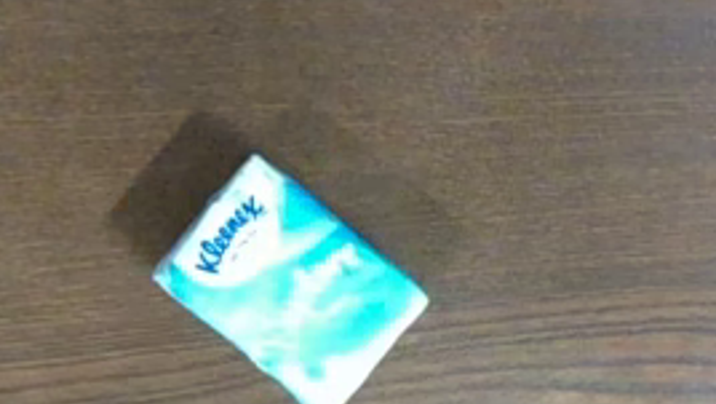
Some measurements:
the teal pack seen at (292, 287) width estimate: 5.1 centimeters
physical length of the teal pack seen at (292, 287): 7.2 centimeters
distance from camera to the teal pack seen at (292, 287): 27.2 centimeters
